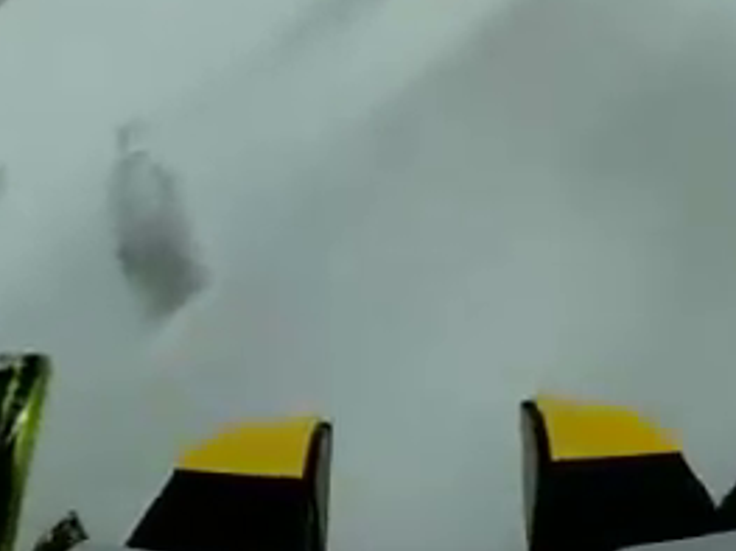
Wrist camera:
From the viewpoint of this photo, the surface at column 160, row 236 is 261 mm away.
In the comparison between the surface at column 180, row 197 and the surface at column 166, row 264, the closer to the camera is the surface at column 166, row 264.
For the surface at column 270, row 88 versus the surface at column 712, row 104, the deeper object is the surface at column 270, row 88.
